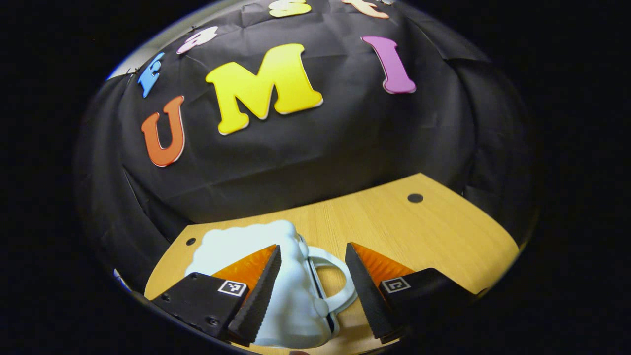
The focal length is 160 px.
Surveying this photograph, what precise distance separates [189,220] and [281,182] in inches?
20.16

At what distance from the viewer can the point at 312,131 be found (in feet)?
1.41

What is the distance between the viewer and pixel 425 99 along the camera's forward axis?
395 mm

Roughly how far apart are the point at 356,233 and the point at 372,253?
251 mm

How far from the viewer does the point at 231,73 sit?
1.093 ft

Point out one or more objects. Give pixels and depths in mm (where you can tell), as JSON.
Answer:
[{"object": "wooden table", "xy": [424, 231], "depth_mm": 273}, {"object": "small pale-blue suitcase", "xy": [291, 301]}, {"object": "black cloth wall", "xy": [315, 148], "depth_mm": 450}]

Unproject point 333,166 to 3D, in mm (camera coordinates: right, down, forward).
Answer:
(60, -44, 479)

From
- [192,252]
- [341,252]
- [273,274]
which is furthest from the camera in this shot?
[192,252]

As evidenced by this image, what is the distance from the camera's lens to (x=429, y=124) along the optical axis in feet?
1.42

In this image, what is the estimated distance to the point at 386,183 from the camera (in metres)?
0.52

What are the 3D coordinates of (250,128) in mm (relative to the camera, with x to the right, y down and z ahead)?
(-191, -171, 413)

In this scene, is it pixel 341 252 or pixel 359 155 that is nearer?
pixel 341 252

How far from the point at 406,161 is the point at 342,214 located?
0.32m

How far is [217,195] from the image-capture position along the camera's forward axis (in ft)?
1.59

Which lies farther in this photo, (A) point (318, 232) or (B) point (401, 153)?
(B) point (401, 153)

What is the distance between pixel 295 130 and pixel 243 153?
0.579 ft

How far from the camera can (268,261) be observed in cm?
11.0

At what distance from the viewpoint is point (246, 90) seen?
366 millimetres
